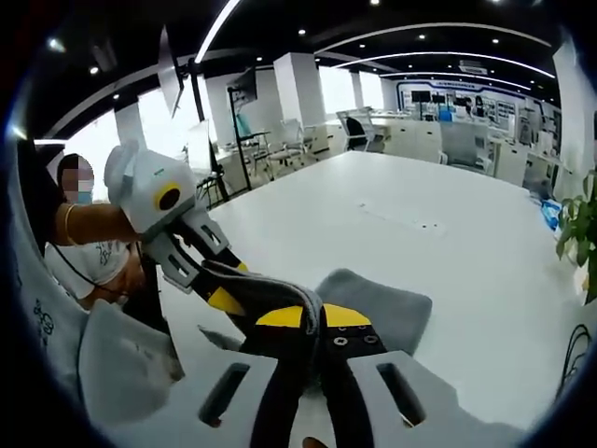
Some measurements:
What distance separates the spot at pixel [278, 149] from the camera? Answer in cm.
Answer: 345.5 cm
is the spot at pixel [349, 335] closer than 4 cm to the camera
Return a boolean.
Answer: False
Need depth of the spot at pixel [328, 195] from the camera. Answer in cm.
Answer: 68.0 cm
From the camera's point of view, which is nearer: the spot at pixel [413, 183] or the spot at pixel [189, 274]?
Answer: The spot at pixel [189, 274]
